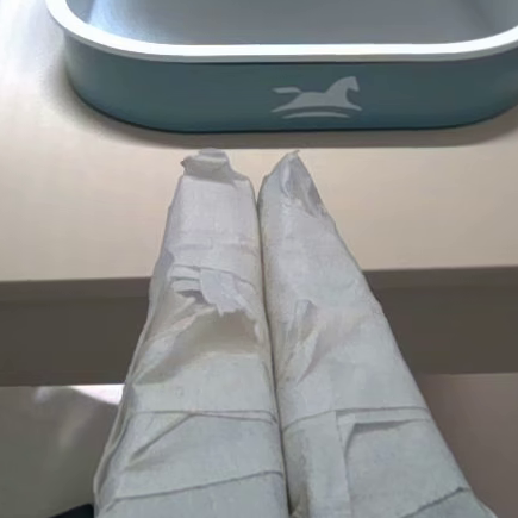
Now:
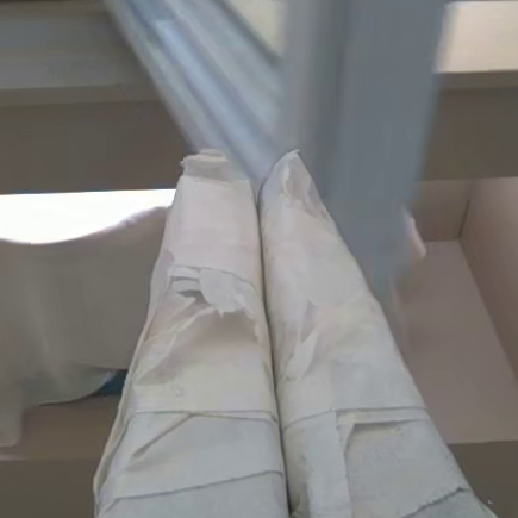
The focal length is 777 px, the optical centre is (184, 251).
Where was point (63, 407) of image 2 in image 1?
out of view
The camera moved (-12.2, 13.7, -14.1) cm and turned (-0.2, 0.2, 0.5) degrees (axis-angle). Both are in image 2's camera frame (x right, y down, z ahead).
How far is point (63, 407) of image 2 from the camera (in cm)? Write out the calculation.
Match in image 1: out of view, so can't triangulate
Depth by eye ~ 94.4 cm
